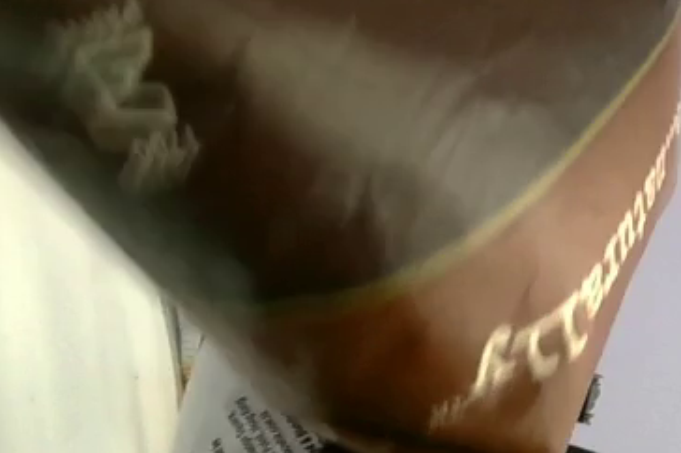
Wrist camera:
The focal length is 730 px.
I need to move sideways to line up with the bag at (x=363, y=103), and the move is 0.4 cm left.
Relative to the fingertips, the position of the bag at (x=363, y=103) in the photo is higher.
